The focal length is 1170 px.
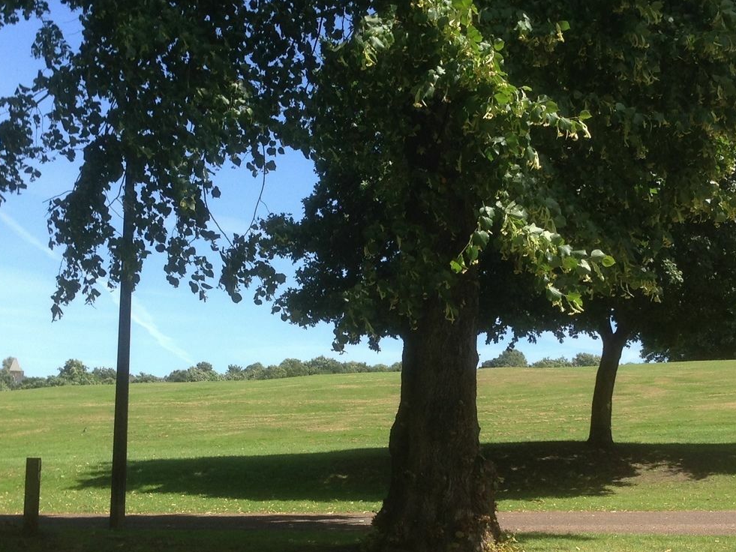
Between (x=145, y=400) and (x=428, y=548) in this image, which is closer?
(x=428, y=548)

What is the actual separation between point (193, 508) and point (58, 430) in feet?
77.9

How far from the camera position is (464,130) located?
350 inches

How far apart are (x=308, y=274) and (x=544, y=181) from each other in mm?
15301

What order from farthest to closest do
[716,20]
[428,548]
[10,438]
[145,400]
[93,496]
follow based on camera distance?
[145,400], [10,438], [93,496], [428,548], [716,20]

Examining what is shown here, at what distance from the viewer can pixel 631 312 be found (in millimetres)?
25315

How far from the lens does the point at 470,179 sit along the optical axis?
957cm

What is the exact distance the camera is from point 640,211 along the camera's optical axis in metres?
11.4

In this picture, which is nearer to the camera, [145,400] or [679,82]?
[679,82]

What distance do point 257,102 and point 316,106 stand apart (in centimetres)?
62

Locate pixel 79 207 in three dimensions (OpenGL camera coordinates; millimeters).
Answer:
(-2557, 598, -10763)

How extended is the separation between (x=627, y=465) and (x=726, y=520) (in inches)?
325

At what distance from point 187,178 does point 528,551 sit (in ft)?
18.6

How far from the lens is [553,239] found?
8229mm

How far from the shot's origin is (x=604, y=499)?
70.0 ft

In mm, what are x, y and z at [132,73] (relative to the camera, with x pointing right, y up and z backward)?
(-1906, 1635, -9884)

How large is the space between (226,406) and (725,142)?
130 ft

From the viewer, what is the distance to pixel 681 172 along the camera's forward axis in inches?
436

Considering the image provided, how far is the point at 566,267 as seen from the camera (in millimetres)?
8183

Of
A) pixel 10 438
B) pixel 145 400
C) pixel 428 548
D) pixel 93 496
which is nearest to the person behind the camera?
pixel 428 548

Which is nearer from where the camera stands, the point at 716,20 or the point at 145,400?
the point at 716,20

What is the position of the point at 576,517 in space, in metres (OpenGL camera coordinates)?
(3.29, -3.80, -17.98)

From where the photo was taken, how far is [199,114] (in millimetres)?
9835
